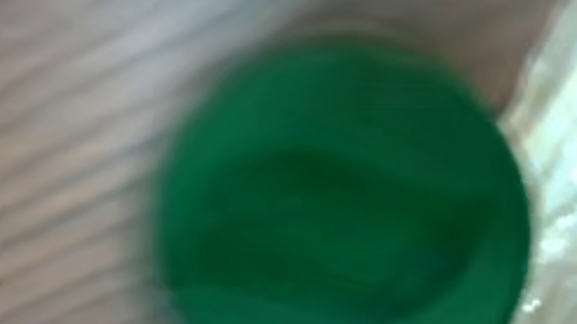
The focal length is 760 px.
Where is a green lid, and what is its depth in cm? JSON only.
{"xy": [345, 212], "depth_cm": 12.5}
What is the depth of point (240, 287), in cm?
13.0
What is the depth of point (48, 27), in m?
0.201
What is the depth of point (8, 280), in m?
0.224
